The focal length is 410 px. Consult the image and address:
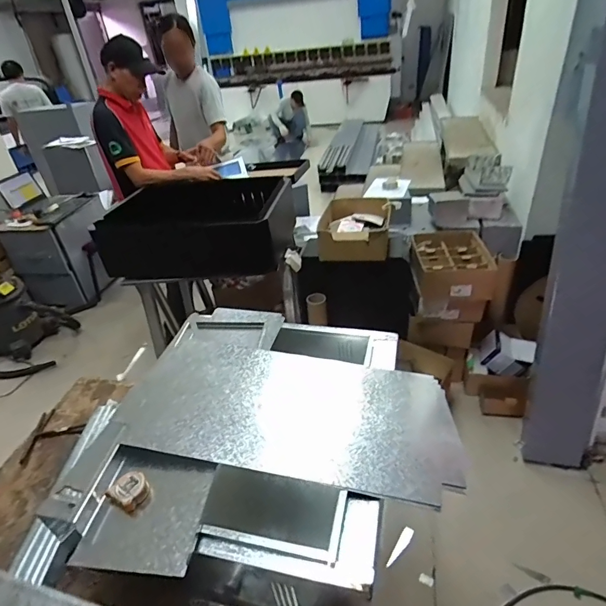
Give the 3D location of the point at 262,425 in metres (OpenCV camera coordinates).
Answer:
(-0.083, 0.249, 0.828)

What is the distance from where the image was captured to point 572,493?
150.6cm

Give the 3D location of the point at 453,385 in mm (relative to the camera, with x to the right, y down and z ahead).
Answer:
(702, 387, 1903)

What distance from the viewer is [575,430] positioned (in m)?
1.671

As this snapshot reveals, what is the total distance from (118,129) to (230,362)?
140.8cm

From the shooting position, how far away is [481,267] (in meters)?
1.764

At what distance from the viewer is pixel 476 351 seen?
1952mm

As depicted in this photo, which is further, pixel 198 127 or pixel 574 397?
pixel 198 127

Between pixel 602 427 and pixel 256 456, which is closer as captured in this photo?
pixel 256 456

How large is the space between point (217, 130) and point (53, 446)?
69.86 inches

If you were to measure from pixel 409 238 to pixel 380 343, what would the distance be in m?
1.006

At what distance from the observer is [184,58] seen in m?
2.221

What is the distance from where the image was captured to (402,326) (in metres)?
1.899

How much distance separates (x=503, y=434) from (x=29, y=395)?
252.1cm

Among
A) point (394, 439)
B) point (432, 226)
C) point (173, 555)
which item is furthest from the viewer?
point (432, 226)

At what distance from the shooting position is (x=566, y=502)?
1480mm

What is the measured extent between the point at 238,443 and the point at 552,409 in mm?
1497

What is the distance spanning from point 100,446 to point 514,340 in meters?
1.856

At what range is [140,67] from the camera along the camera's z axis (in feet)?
5.955

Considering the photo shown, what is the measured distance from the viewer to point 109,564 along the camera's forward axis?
642 mm

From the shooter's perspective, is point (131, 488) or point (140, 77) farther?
point (140, 77)

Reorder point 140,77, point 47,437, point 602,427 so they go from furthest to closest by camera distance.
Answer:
point 140,77
point 602,427
point 47,437

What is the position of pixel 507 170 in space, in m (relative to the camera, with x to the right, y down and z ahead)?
(1.028, -0.665, 2.052)
